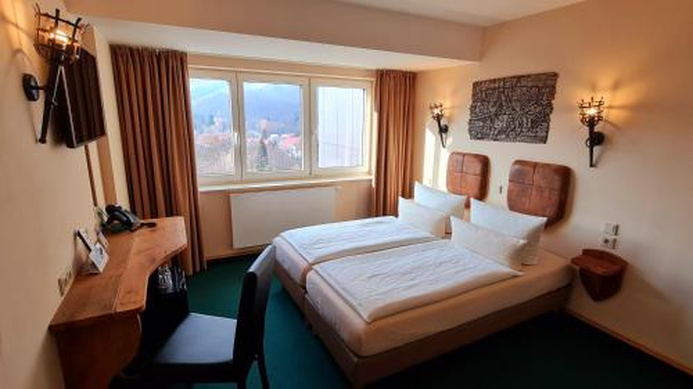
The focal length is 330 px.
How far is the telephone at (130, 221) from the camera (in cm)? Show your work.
Opposite edges: (101, 225), (156, 224)
True span across the view: about 38.9 cm
Apparent span = sqrt((156 - 101)^2 + (225 - 224)^2) = 55 px
Depth = focal length * true span / apparent span = 330 * 38.9 / 55 = 233.4 cm
